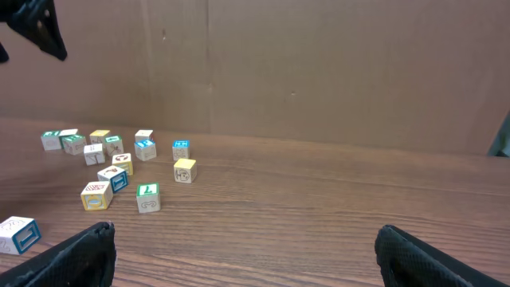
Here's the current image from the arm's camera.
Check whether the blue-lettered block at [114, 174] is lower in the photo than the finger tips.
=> no
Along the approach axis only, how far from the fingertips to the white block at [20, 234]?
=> about 15.5 centimetres
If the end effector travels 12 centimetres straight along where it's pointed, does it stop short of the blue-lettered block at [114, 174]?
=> yes
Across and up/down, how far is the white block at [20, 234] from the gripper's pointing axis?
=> 27.3 centimetres to the left, then 15.2 centimetres down
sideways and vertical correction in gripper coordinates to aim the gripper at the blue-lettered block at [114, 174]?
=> 22.2 centimetres to the left, then 14.6 centimetres down
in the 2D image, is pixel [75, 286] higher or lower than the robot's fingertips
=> lower
